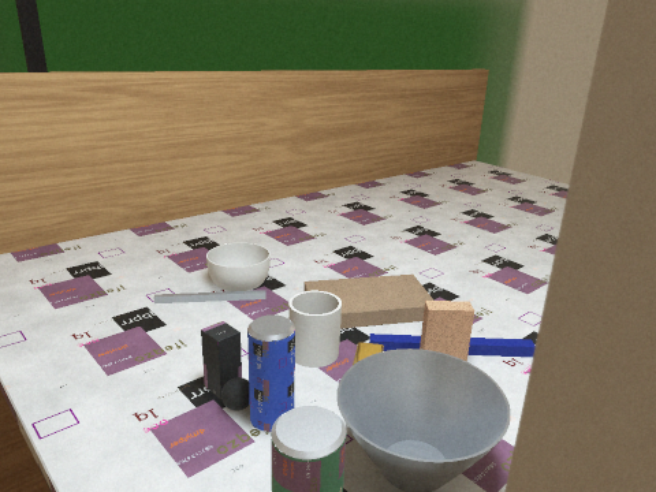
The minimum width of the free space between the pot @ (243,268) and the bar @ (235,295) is 0.6 inches.
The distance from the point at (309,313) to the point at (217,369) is 6.9 inches.
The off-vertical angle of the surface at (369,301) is 90°.
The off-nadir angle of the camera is 67°.
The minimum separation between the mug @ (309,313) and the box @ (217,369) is 3.5 inches.
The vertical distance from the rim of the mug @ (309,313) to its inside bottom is 3.1 inches.
